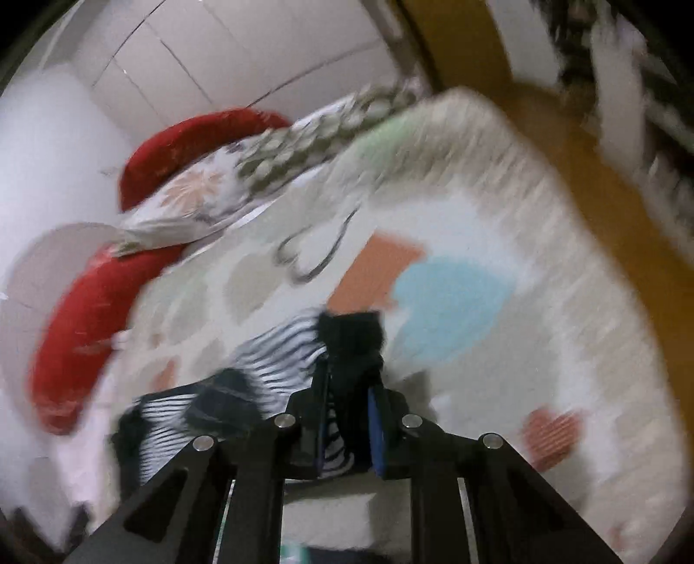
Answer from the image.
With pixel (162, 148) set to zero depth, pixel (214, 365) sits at -226 millimeters.
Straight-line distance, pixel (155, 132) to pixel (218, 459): 2499 millimeters.
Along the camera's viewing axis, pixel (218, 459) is 61 millimeters out.
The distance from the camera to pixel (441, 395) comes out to 157 millimeters.
